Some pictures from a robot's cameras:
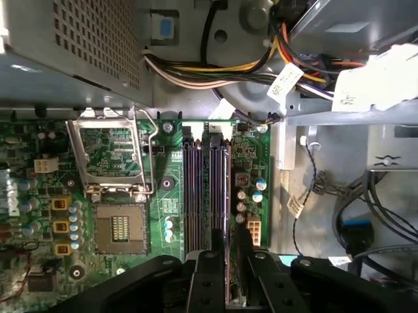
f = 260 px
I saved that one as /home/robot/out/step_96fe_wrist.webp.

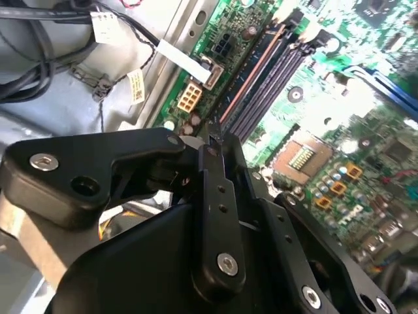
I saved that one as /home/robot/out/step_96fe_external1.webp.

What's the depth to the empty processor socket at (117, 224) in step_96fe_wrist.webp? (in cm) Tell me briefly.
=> Depth: 20.5 cm.
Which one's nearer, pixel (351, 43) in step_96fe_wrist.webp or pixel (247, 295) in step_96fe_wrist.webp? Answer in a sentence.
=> The closer one is pixel (247, 295) in step_96fe_wrist.webp.
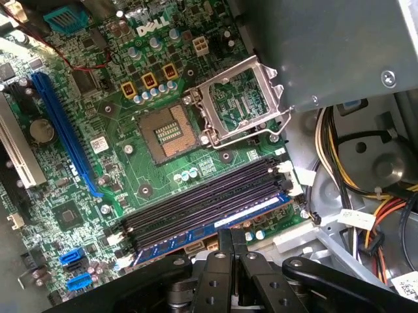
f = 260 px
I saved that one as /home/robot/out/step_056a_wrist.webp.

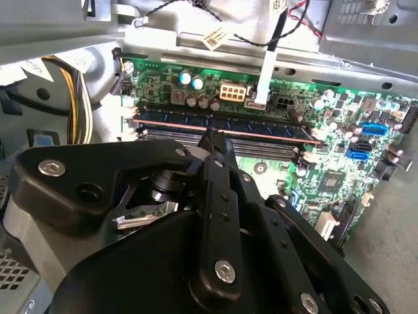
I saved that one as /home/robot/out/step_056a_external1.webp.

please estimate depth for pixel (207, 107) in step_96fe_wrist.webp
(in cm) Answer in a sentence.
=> Its depth is about 20.4 cm.
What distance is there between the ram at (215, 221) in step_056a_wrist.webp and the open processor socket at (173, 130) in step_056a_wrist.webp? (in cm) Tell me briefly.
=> Around 8.3 cm.
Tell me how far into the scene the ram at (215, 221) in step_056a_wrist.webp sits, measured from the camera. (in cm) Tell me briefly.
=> Roughly 21.2 cm.
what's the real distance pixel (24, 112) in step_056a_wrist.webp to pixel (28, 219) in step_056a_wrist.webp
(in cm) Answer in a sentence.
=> It's about 8.8 cm.
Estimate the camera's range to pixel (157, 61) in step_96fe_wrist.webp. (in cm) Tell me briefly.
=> Close to 17.7 cm.
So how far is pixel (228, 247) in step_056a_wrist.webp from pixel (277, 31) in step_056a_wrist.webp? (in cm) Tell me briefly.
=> Straight line: 13.4 cm.
